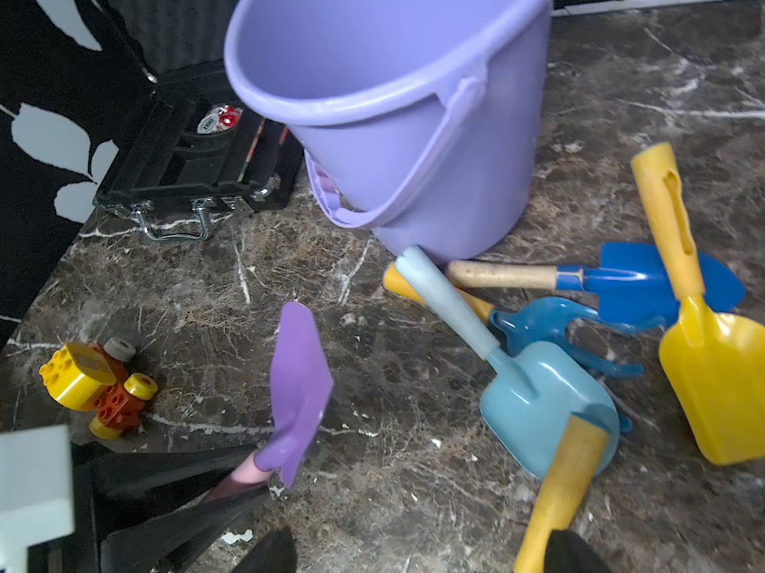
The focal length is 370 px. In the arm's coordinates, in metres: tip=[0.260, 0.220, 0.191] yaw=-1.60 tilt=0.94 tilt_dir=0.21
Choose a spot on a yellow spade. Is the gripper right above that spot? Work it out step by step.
Yellow spade: at (748, 403)
Going straight down, the gripper lands at: (499, 528)
Offset right in the image ≈ 0.162 m
Offset up in the image ≈ 0.069 m
Image right, in the arm's axes = (cos(yaw), sin(yaw)) = (cos(-1.60), sin(-1.60)) = (-0.029, -1.000)
Image up, in the arm's axes = (-sin(yaw), cos(yaw)) = (1.000, -0.029)
Move = offset right * image right + offset up * image up = 0.162 * (-0.029, -1.000) + 0.069 * (1.000, -0.029) = (0.064, -0.164) m
New position = tip + move = (0.260, 0.220) + (0.064, -0.164) = (0.324, 0.056) m
Distance to move = sqrt(0.064^2 + (-0.164)^2) = 0.176 m
Lined up (within 0.02 m)? 0.176 >= 0.02, so no
